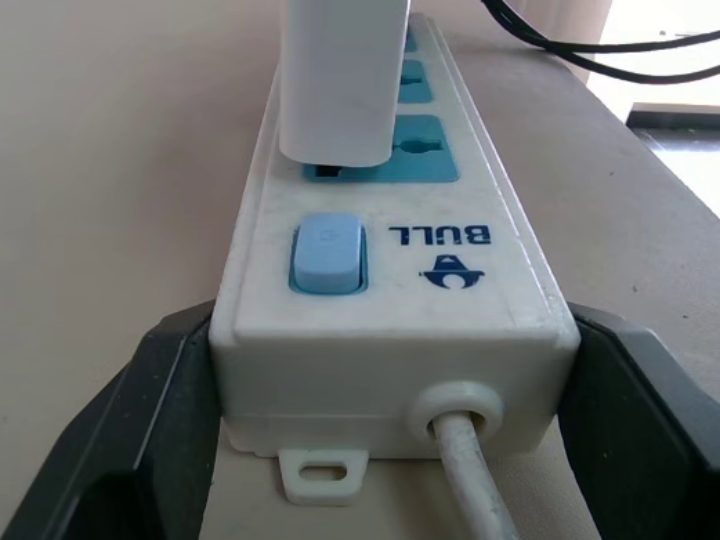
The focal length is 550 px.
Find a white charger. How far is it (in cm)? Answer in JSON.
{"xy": [350, 39], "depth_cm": 8.8}
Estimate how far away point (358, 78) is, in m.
0.095
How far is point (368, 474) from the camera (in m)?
0.103
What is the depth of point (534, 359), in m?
0.083
